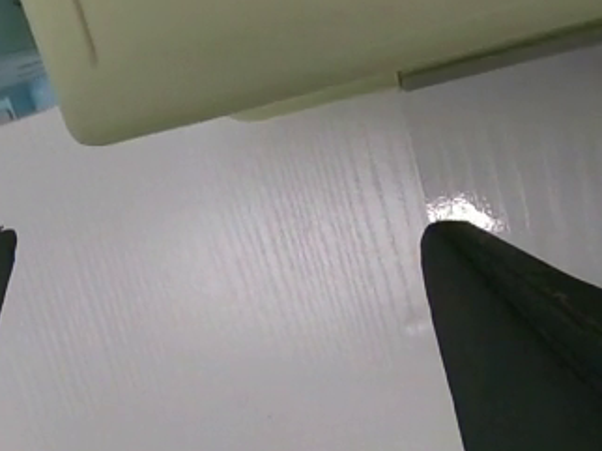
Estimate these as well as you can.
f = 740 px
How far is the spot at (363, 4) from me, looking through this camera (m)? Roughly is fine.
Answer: The picture puts the spot at (363, 4) at a depth of 0.12 m.
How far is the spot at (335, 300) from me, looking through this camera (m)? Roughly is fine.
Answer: The picture puts the spot at (335, 300) at a depth of 0.24 m.
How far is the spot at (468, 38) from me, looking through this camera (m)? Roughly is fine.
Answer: The picture puts the spot at (468, 38) at a depth of 0.12 m.
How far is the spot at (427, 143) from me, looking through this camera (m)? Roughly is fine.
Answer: The picture puts the spot at (427, 143) at a depth of 0.21 m.
